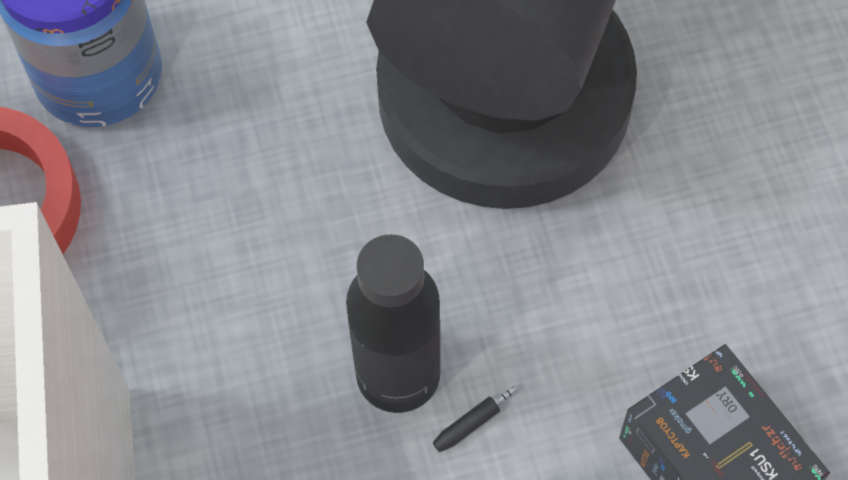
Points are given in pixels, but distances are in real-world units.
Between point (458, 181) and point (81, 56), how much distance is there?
20.4 cm

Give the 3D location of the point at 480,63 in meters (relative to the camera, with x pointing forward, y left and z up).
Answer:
(0.806, -0.027, 0.083)

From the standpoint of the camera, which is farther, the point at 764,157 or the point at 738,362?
the point at 764,157

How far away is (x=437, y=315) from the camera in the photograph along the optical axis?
0.793 meters

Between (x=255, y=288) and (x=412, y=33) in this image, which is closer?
(x=412, y=33)

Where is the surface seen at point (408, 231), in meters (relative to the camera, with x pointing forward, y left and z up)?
(0.916, 0.008, 0.005)

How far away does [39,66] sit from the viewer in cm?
88.6

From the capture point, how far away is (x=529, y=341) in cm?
88.9

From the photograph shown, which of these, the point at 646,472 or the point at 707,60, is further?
the point at 707,60

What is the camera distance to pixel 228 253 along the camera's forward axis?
91.2 cm

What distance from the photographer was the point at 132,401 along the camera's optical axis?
87.7cm

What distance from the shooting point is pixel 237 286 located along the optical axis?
2.965ft

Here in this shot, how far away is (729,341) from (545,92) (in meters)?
0.178

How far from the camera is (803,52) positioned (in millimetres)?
959

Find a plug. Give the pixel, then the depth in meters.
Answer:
(470, 421), 0.861 meters

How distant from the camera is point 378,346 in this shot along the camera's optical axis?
0.790 meters

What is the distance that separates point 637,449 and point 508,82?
0.193 metres

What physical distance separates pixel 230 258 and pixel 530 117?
7.33 inches
